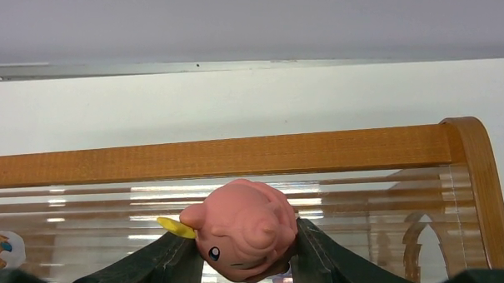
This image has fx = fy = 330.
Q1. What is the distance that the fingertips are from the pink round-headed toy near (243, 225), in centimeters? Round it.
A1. approx 5 cm

